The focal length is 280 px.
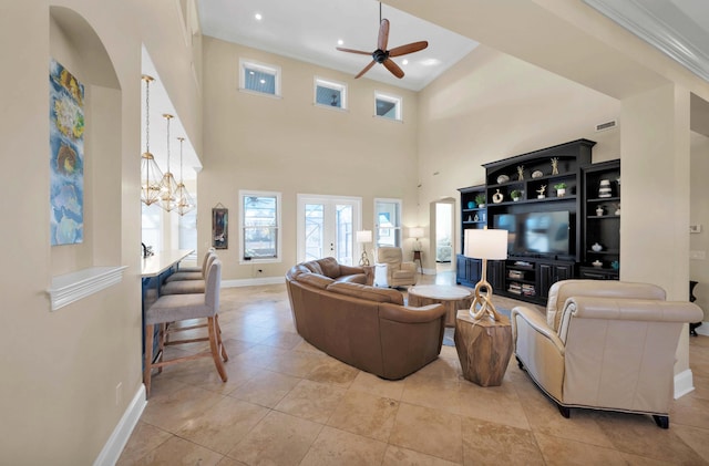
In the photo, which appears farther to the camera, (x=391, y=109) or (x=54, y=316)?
(x=391, y=109)

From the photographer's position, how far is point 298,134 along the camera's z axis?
289 inches

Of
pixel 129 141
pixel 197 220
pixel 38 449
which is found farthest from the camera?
pixel 197 220

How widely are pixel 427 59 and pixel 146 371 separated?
8.52 meters

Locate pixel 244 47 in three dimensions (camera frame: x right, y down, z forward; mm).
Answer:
(-2640, -4457, 6734)

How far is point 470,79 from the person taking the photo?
7133 mm

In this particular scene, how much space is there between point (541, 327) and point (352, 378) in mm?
1612

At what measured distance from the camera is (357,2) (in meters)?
5.66

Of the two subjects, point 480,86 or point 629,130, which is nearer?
point 629,130

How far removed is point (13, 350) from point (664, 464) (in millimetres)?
3095

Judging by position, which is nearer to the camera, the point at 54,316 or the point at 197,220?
the point at 54,316

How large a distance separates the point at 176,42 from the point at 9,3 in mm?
3127

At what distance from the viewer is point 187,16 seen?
168 inches

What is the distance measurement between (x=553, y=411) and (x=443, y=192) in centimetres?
639

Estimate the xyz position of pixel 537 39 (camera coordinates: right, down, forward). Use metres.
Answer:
(1.21, -1.28, 1.86)

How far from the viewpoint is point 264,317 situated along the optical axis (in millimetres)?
4289

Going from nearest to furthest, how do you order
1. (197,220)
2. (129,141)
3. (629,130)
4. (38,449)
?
1. (38,449)
2. (129,141)
3. (629,130)
4. (197,220)

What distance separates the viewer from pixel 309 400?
2.21 m

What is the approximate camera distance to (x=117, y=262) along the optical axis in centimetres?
172

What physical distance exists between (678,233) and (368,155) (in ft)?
22.0

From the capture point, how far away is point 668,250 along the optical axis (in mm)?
2283

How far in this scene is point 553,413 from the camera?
2051 mm

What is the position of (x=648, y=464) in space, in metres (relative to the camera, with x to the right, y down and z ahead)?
(1.68, 1.32, 1.60)
